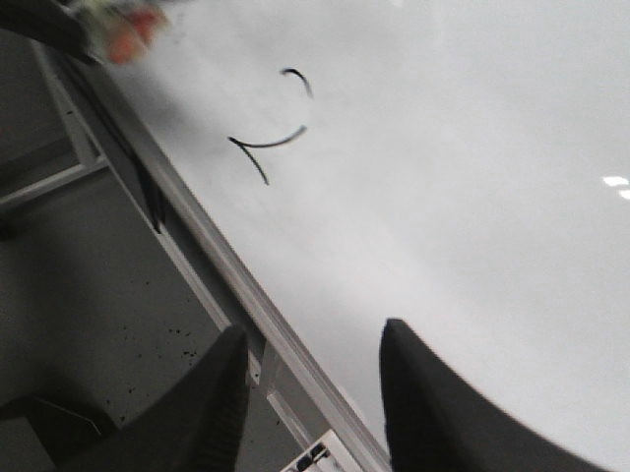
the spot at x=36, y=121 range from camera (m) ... 1.111
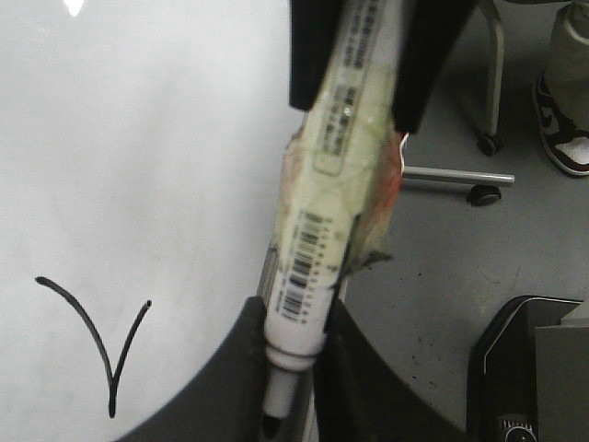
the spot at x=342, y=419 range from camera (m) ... 0.075
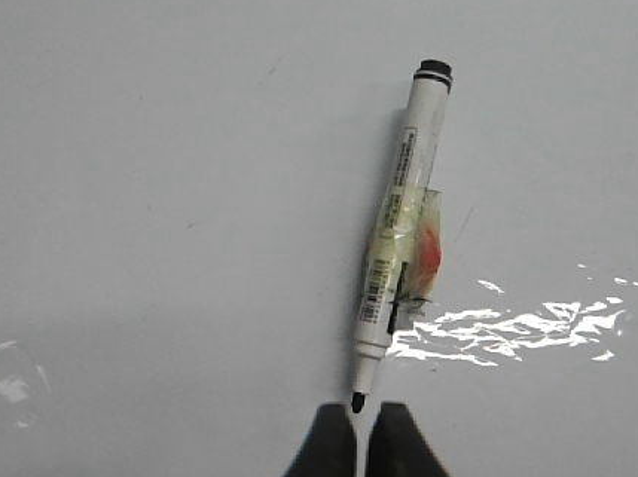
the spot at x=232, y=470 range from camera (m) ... 0.286
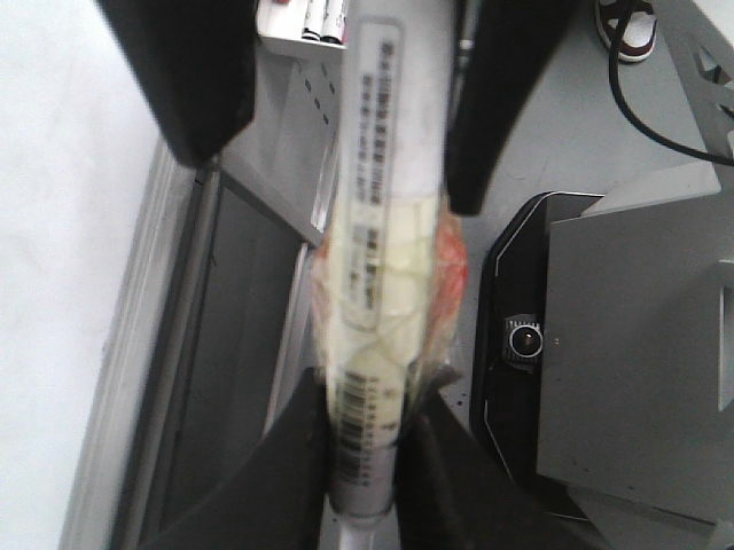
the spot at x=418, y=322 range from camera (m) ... 0.091
